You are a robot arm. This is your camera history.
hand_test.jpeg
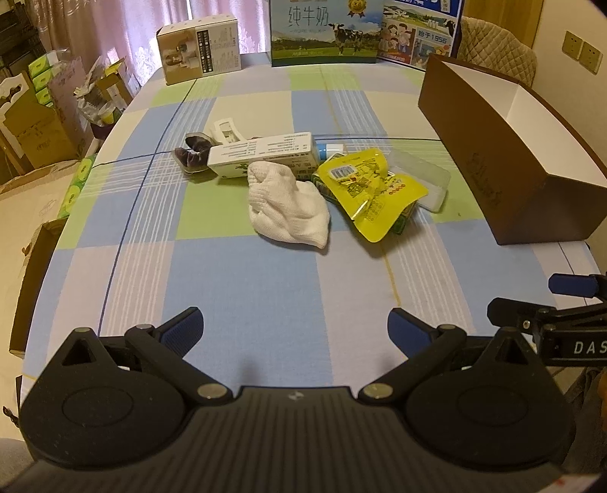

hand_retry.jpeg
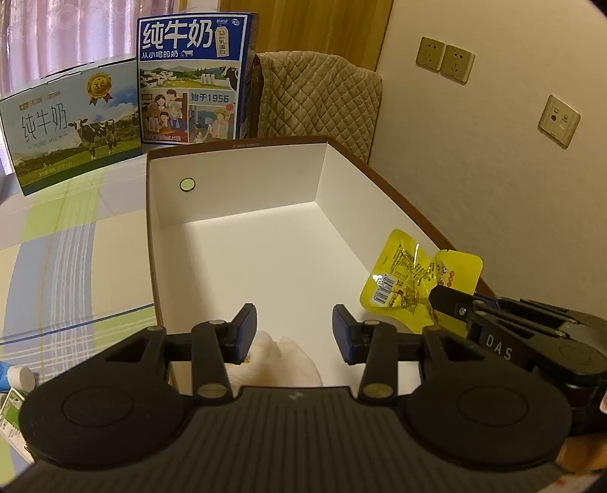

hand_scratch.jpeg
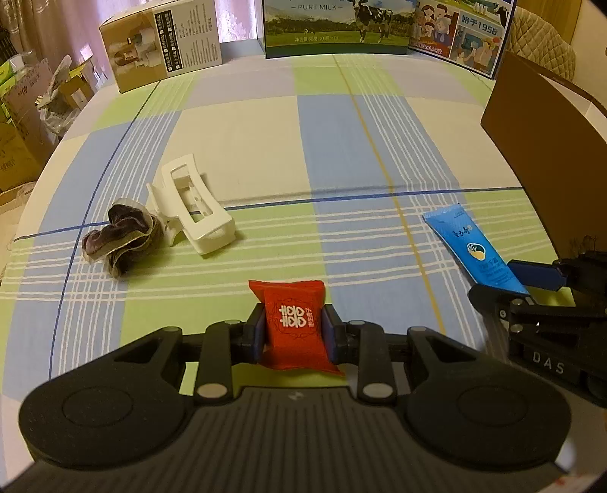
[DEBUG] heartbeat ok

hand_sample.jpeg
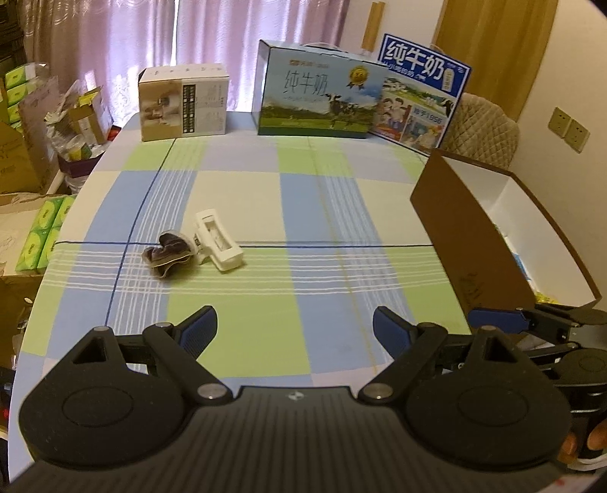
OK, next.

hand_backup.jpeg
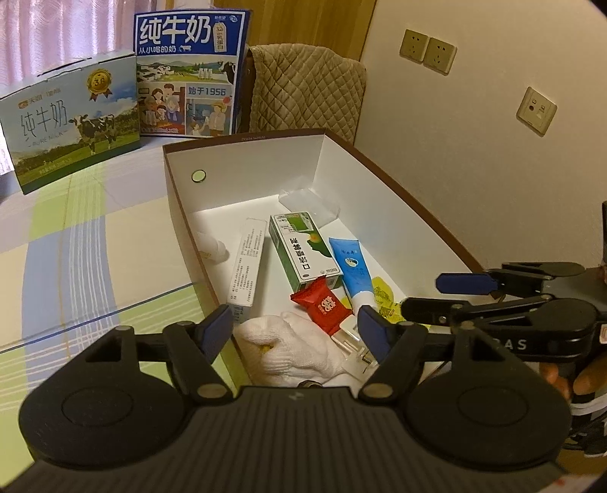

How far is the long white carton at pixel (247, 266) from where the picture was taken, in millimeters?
roughly 301 millimetres

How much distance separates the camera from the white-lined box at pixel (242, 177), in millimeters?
roughly 398 millimetres

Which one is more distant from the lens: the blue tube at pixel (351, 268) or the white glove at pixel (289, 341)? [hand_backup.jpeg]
the blue tube

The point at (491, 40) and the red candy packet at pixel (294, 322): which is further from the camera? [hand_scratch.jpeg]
the point at (491, 40)

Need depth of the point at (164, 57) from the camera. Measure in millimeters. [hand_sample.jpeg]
roughly 1110 millimetres

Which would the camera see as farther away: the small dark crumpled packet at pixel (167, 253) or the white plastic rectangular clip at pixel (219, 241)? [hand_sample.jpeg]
the white plastic rectangular clip

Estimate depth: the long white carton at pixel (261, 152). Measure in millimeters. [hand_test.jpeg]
roughly 296 millimetres

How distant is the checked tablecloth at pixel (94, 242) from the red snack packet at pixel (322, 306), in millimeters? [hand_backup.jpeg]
roughly 318 millimetres

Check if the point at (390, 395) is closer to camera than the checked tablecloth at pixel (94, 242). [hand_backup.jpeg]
yes

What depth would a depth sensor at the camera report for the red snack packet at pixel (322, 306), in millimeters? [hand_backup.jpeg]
roughly 297 millimetres

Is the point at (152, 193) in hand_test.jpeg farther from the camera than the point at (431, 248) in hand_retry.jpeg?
yes

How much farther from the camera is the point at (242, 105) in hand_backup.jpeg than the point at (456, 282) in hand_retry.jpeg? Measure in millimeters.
427 millimetres

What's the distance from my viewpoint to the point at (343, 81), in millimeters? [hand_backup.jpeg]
roughly 743 millimetres

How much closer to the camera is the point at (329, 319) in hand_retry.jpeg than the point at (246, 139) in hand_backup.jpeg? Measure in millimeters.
54 millimetres

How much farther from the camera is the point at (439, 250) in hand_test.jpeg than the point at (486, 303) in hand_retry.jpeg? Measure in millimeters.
133 millimetres

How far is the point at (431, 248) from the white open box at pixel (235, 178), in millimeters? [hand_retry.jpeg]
roughly 254 millimetres

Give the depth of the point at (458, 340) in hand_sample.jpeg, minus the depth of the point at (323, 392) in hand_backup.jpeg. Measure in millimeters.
23 millimetres

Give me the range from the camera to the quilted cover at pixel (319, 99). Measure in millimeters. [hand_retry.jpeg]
roughly 672 millimetres

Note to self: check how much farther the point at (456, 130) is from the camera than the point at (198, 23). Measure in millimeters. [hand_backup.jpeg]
roughly 253 millimetres

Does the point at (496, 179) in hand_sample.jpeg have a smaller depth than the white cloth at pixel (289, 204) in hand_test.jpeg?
no

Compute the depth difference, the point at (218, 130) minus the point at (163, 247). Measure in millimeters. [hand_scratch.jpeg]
roughly 80 millimetres

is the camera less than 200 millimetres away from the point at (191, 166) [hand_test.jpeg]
no

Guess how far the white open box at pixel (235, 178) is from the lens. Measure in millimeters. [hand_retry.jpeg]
roughly 362 millimetres

